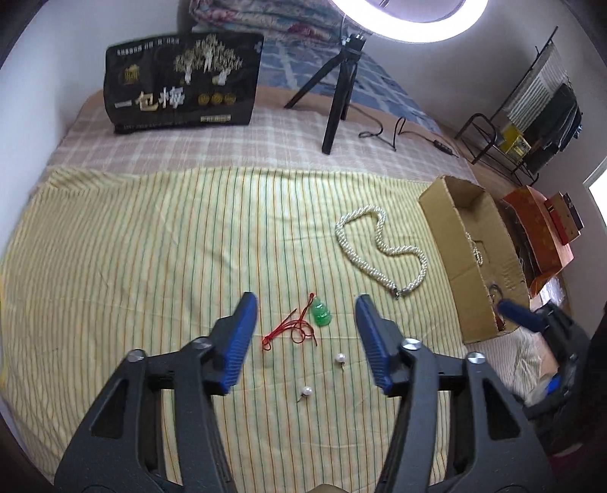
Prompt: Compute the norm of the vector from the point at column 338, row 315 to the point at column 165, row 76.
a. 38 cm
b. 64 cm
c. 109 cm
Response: a. 38 cm

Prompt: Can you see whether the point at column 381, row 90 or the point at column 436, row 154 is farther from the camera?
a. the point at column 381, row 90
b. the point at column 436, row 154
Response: a. the point at column 381, row 90

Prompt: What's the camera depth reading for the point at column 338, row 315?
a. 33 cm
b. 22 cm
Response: b. 22 cm

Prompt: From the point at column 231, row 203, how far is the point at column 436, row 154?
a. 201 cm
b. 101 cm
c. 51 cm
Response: c. 51 cm

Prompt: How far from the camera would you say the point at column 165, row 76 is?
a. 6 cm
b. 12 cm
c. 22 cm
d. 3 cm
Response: c. 22 cm

